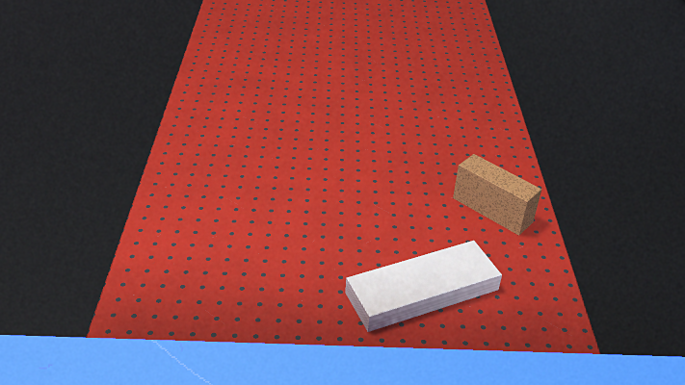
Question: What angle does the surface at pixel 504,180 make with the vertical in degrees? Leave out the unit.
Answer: 90

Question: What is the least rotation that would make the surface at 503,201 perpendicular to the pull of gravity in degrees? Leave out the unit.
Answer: 90

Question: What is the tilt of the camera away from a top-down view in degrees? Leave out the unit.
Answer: 50

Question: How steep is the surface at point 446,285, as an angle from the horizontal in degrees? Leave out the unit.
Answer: 1

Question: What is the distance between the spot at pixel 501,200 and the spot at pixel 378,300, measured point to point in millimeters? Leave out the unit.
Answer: 233

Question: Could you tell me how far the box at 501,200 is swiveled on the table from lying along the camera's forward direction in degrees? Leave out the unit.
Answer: 50

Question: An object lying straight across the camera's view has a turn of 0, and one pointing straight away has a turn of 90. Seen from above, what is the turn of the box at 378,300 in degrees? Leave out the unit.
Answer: 24

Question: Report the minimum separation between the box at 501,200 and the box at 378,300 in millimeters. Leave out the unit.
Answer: 74

